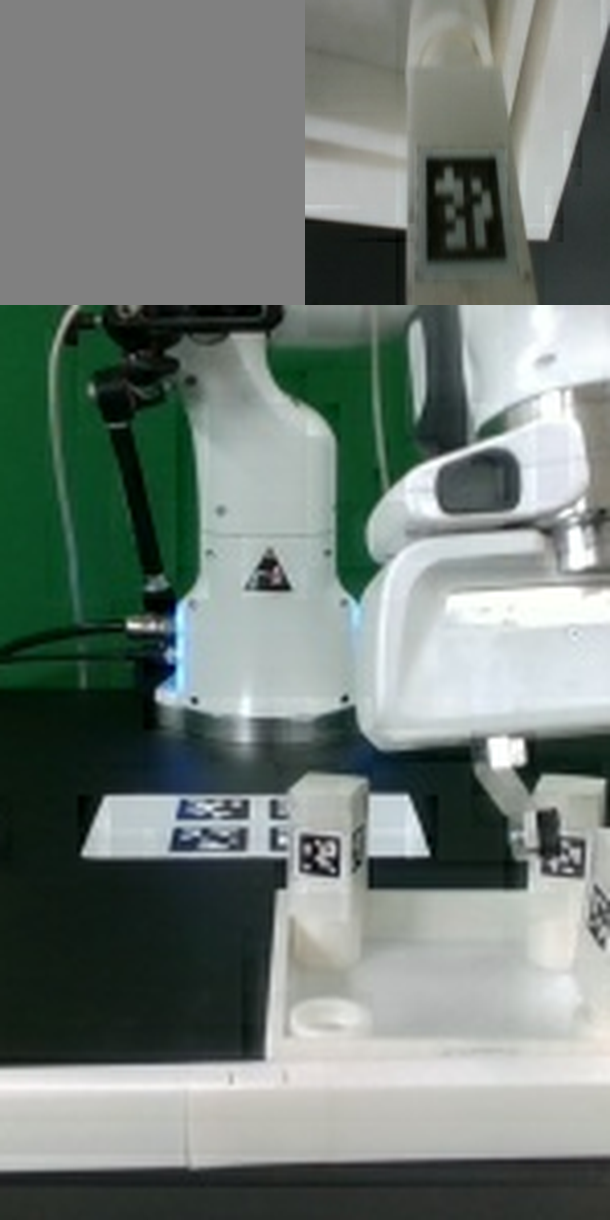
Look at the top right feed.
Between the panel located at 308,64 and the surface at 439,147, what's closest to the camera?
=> surface at 439,147
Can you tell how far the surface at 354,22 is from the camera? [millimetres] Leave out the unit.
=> 158
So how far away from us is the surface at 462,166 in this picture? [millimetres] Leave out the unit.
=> 104
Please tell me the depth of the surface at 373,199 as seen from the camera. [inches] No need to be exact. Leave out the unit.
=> 6
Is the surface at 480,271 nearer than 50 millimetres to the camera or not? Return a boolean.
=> False
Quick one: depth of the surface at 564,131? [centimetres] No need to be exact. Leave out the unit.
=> 15
